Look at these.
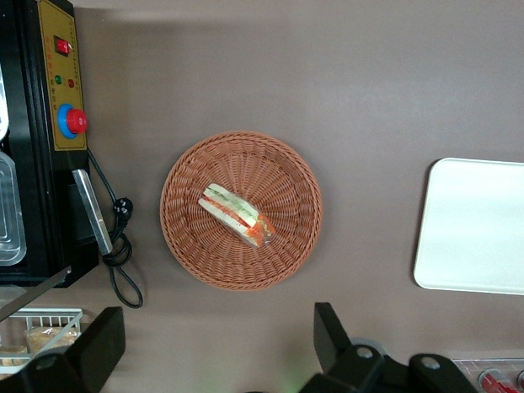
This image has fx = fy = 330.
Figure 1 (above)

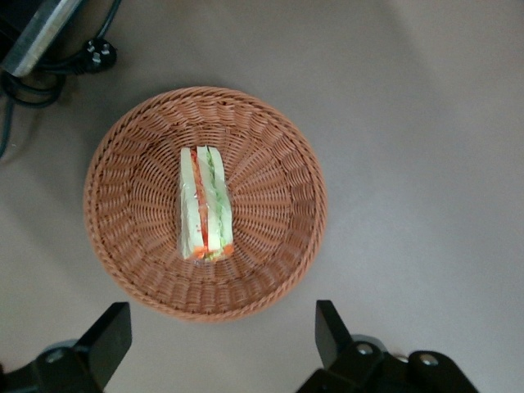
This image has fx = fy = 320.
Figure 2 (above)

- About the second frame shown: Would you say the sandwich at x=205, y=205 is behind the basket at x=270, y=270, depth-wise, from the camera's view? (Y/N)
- N
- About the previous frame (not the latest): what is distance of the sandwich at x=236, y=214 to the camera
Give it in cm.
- 53.8 cm
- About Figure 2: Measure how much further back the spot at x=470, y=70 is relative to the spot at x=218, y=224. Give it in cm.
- 8.9 cm
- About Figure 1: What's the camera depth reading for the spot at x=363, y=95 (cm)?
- 60.4 cm
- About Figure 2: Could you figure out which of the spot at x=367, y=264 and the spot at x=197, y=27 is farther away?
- The spot at x=367, y=264
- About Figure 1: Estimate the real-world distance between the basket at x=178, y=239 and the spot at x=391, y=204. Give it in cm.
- 41.5 cm
